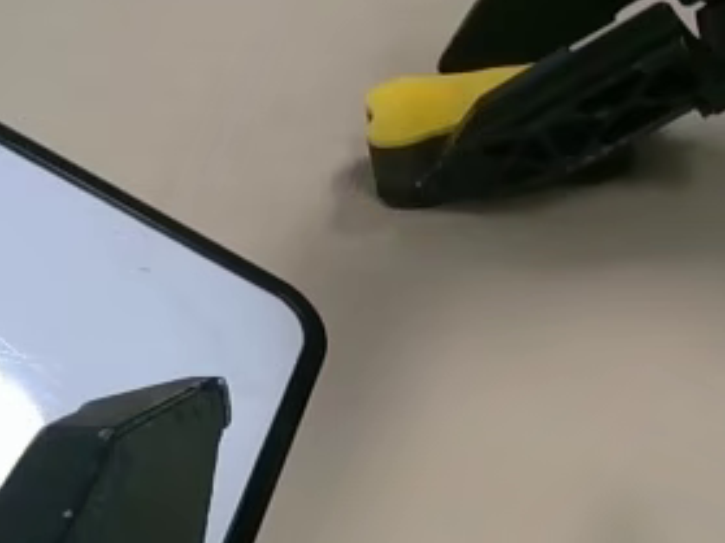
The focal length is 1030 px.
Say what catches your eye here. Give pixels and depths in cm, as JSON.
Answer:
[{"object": "eraser", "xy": [430, 115], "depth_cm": 26.1}]

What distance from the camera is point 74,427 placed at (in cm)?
7.9

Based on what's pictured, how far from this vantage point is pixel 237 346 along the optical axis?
0.178m

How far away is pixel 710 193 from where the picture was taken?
0.258 meters

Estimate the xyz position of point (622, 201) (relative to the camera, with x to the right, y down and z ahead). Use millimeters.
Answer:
(68, -18, 263)

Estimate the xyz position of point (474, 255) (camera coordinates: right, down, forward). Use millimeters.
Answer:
(28, -4, 251)

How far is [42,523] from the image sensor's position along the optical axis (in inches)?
2.67

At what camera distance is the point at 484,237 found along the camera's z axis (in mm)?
257

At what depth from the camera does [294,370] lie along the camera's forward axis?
18.4cm

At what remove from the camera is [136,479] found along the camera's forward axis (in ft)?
0.257

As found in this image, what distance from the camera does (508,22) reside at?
271mm
